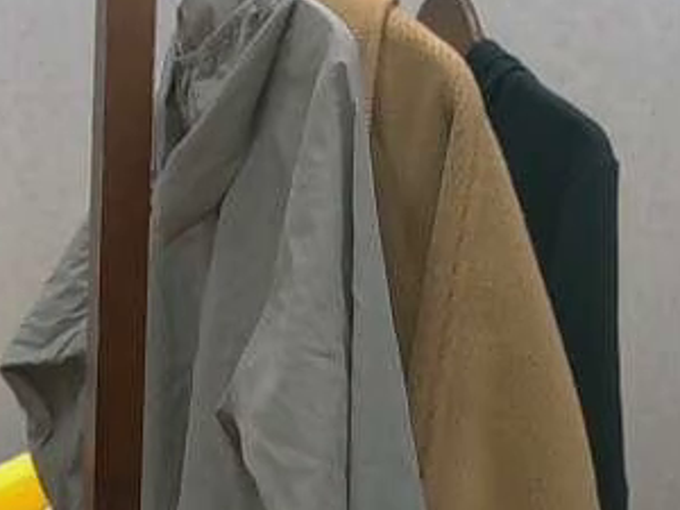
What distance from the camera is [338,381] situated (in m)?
0.45

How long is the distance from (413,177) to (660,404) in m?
1.54

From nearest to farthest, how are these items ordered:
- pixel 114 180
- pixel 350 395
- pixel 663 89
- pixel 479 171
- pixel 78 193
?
1. pixel 350 395
2. pixel 479 171
3. pixel 114 180
4. pixel 663 89
5. pixel 78 193

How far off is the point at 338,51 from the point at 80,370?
0.40 metres

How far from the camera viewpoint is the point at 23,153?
2.20 meters

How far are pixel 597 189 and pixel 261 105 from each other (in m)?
0.22

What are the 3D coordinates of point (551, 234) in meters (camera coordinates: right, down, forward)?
(0.140, -0.012, 0.604)

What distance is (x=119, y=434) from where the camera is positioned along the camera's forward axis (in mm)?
635

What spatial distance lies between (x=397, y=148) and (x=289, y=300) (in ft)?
0.46

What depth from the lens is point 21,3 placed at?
7.184ft

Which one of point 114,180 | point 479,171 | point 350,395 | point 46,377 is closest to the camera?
point 350,395

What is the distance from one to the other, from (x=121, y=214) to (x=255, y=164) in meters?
0.12

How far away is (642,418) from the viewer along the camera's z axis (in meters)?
1.92

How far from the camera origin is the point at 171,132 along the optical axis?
2.171 ft

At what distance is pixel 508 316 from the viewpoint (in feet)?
1.66

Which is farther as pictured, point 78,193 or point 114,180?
point 78,193

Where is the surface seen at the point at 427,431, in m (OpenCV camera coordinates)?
(0.049, 0.100, 0.497)

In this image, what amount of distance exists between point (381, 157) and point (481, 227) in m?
0.09

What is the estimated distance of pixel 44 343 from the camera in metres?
0.77

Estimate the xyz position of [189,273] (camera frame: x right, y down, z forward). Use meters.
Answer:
(-0.106, 0.013, 0.626)

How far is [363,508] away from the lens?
16.67 inches

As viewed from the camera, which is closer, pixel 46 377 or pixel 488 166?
pixel 488 166
